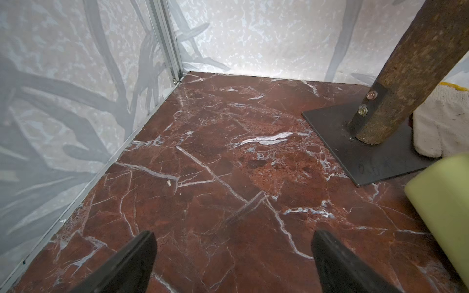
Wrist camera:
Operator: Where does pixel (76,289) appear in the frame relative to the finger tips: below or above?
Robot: Below
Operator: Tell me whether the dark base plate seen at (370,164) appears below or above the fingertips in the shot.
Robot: Above
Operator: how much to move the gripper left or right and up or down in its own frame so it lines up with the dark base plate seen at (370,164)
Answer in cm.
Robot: Right 18.4 cm, then down 3.2 cm
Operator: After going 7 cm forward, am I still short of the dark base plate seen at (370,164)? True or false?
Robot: True
